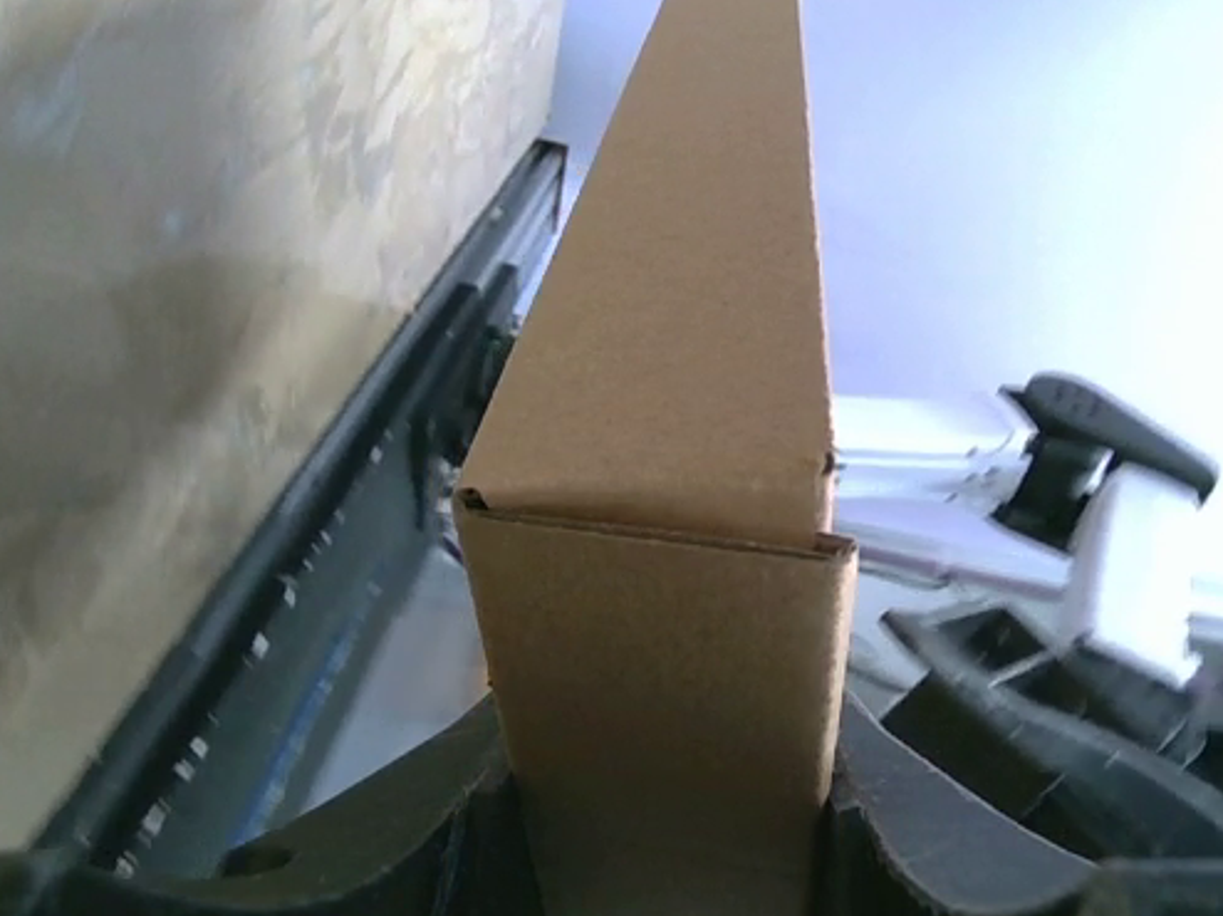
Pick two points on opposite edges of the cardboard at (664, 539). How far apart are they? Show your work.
Real span ≈ 3.0 cm
Edges: (467, 559), (827, 523)
Span in pixels = √((827 − 467)² + (559 − 523)²) = 362 px
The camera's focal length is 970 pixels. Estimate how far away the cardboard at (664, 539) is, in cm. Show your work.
Depth = focal length × real span / span in pixels = 970 × 3.0 / 362 = 8.0 cm
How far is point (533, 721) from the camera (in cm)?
9.4
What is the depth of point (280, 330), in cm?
27.7
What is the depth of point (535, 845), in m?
0.106
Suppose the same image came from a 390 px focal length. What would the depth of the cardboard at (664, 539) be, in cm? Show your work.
Depth = focal length × real span / span in pixels = 390 × 3.0 / 362 = 3.2 cm
